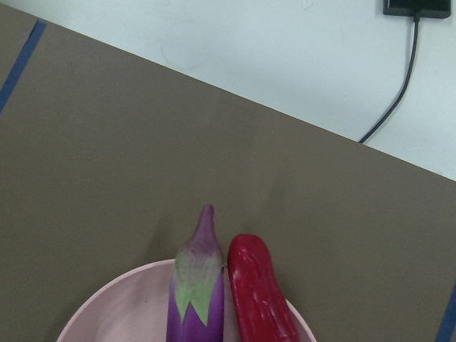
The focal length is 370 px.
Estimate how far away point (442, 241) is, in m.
0.28
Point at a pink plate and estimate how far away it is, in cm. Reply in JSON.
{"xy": [114, 338], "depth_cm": 27.6}
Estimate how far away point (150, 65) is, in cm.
31.4
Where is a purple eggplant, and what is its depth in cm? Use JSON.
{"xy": [194, 334], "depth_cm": 22.3}
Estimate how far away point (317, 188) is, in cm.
29.3
